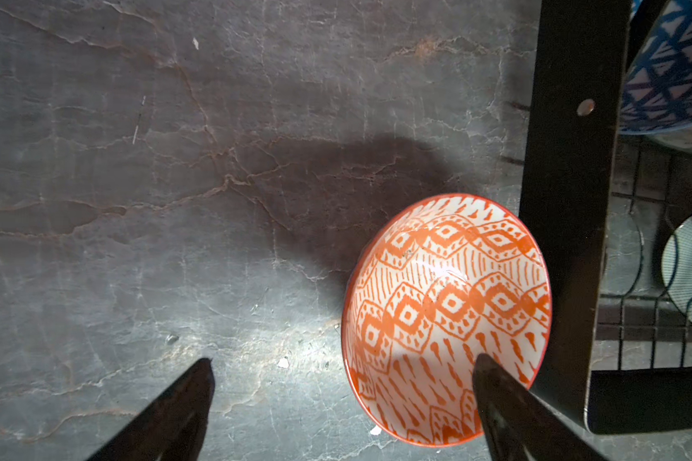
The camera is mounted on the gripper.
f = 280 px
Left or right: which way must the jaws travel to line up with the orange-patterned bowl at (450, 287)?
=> right
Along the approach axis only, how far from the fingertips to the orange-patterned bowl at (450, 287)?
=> 8.2 centimetres
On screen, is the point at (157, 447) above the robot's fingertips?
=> no
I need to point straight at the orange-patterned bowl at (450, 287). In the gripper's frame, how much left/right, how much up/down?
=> right 7.2 centimetres, down 3.7 centimetres
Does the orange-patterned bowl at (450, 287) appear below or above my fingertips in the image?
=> above
